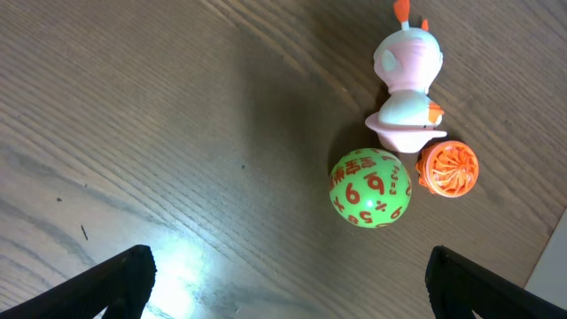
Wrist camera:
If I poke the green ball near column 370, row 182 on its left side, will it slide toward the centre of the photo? no
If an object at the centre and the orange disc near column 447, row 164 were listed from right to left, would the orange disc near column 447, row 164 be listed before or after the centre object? before
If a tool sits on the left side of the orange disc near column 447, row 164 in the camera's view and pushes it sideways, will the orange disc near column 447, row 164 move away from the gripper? yes
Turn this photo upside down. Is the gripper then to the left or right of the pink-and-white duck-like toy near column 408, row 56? right
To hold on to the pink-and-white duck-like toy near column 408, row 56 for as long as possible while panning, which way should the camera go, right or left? right
